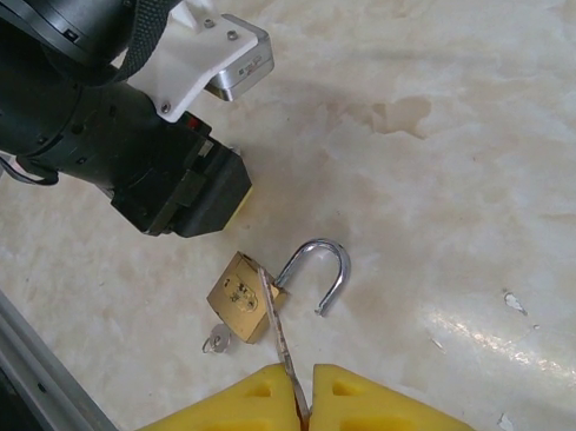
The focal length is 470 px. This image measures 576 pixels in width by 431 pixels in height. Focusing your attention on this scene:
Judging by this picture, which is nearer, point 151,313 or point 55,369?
point 151,313

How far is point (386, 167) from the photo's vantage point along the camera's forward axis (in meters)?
0.280

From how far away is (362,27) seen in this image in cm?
32.6

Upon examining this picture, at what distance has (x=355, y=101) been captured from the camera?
30.9cm

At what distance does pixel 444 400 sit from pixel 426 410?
0.553 ft

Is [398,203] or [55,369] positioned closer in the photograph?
[398,203]

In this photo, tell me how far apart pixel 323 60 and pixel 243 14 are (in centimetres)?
11.9

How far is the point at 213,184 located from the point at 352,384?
0.668 ft

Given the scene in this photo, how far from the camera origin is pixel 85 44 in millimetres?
168

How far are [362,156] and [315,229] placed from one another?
0.180 ft

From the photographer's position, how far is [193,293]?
0.338m

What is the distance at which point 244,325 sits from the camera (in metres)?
0.284

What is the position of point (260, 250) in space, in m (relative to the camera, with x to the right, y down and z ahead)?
(-0.018, 0.024, 0.315)

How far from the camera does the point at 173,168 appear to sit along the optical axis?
24.6 centimetres

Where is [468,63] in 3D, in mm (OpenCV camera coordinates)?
(106, -90, 270)

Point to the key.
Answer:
(283, 345)

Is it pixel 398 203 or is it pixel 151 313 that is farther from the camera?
pixel 151 313

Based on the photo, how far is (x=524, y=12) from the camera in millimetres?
259
